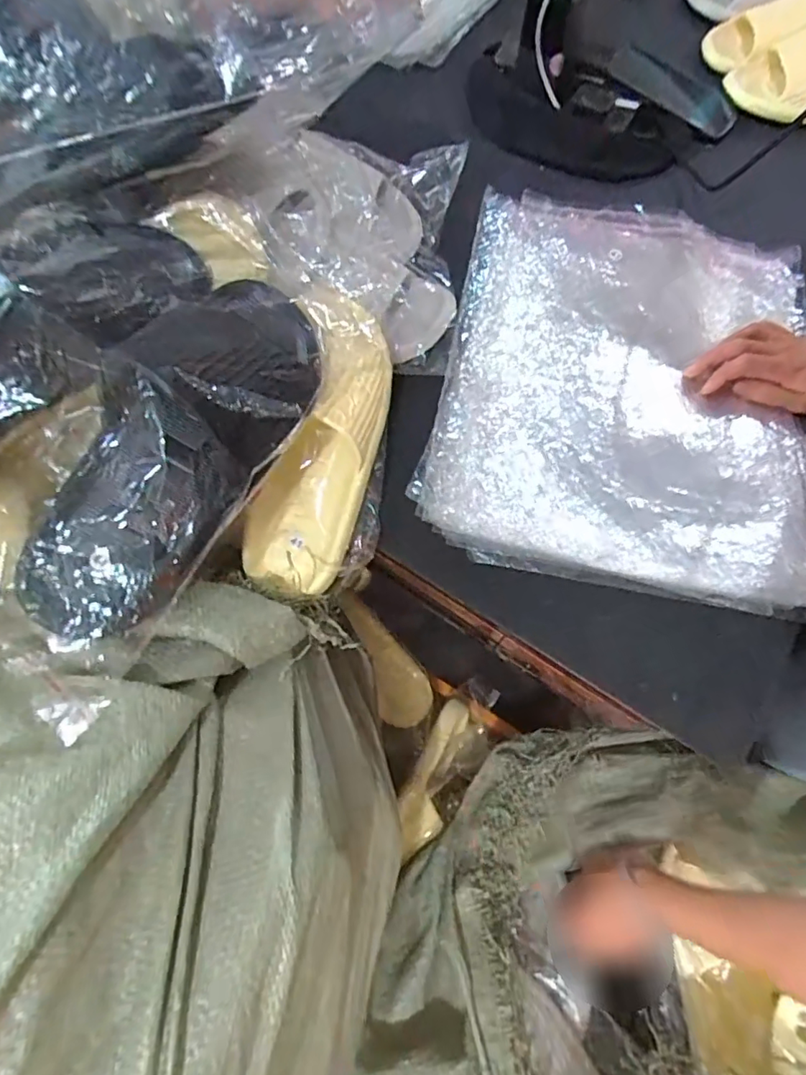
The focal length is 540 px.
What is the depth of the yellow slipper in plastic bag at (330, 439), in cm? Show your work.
Endpoints: (356, 303), (284, 595)
Physical size ≈ 24.7 cm
Size in the image = √((356 - 284)² + (595 - 303)²) = 301 px
Depth = focal length · physical size / size in the image = 540 · 24.7 / 301 = 44.3 cm
